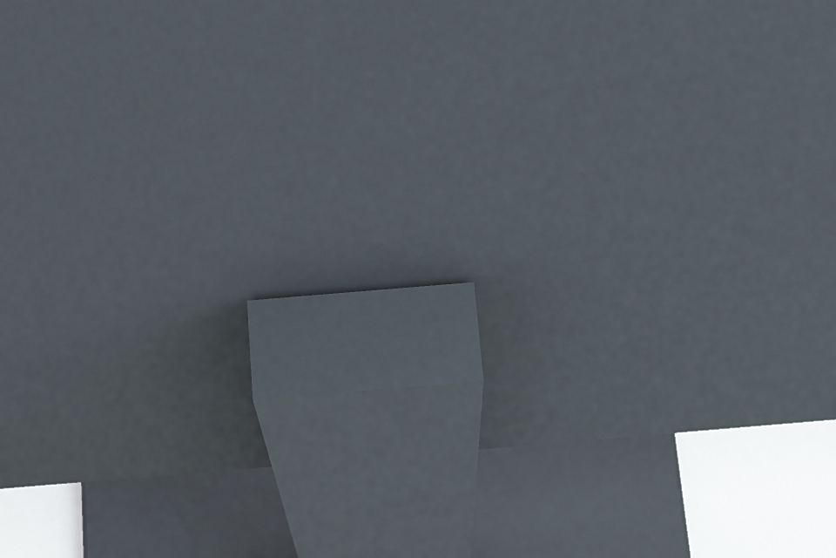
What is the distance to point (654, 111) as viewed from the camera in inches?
16.62

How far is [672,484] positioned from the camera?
765 millimetres

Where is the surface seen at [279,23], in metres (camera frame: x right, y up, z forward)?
(-0.025, 0.045, 0.373)

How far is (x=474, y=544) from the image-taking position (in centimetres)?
75.8

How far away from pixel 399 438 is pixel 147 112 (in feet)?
0.527

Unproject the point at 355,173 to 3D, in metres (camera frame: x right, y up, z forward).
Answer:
(-0.013, 0.022, 0.439)

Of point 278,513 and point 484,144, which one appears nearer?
point 484,144

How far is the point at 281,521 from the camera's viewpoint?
29.97 inches

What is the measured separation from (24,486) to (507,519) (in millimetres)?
191

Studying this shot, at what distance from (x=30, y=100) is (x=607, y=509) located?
0.412 metres

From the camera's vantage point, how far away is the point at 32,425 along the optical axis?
0.592 metres

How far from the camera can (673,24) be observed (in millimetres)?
386

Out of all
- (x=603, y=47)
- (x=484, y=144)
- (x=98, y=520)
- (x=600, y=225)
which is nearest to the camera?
(x=603, y=47)

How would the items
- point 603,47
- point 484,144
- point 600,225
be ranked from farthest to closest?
1. point 600,225
2. point 484,144
3. point 603,47

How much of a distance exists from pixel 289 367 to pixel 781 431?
1.085 feet

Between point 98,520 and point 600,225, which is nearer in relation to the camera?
point 600,225

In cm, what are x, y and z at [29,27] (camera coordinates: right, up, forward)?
(-6.8, 4.4, 36.6)

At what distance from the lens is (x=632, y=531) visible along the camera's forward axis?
759mm

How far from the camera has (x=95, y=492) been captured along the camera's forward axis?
30.14 inches

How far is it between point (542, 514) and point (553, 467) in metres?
0.018

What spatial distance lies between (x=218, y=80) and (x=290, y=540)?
390mm

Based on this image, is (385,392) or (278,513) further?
(278,513)

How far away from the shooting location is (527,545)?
0.757 metres
